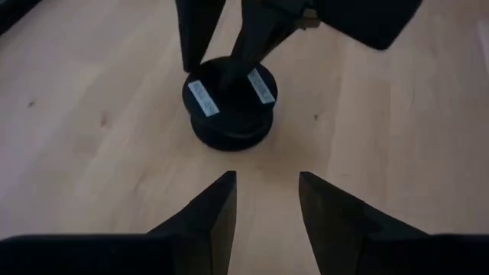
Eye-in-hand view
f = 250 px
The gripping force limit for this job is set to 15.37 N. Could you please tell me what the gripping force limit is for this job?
The gripping force limit is 15.37 N.
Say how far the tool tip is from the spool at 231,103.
About 3.1 in.
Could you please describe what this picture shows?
Dark gripper fingers reach in from the top and bottom of the view over a pale wooden surface, with the upper ones at a round black object that has two light strips on top.
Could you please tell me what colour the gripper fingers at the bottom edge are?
Black
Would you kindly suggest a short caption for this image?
Grippers and an object on wood
